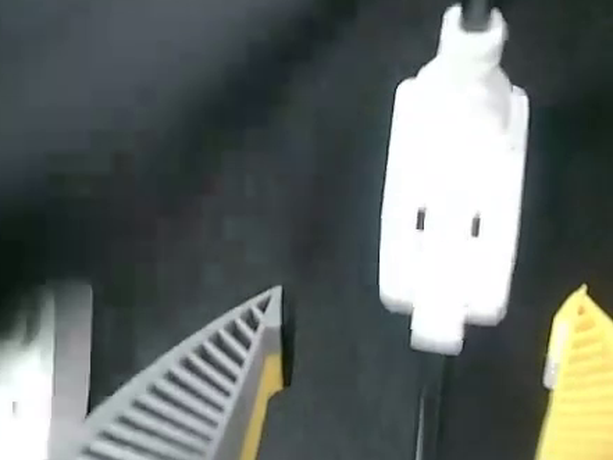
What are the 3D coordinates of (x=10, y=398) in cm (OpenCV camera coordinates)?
(-7.2, 4.1, 16.0)

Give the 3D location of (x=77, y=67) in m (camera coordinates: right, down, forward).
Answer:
(-0.060, -0.043, 0.165)

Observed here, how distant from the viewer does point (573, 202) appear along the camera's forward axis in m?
0.147

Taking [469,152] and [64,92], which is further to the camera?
[64,92]

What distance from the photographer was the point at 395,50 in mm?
151

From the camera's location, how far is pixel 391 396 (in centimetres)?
15.9

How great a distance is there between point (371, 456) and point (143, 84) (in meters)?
0.111

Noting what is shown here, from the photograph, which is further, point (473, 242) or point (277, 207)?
point (277, 207)

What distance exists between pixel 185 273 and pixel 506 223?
8.4 cm

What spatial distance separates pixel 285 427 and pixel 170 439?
0.264 ft

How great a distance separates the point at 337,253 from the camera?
15.8 centimetres

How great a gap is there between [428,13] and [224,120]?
0.057 meters

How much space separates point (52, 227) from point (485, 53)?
0.122 metres

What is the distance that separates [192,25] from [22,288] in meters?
0.083

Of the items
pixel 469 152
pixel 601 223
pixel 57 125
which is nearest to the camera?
pixel 469 152

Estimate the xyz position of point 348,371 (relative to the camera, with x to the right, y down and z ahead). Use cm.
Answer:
(1.0, 3.5, 16.0)

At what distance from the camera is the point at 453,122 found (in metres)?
0.116

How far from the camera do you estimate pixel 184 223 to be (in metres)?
0.164

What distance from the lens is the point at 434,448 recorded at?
158 mm

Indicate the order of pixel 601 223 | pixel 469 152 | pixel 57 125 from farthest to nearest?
pixel 57 125, pixel 601 223, pixel 469 152

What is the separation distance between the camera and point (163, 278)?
0.547 feet

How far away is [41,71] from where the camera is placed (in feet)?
0.548

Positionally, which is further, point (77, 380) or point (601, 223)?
point (77, 380)
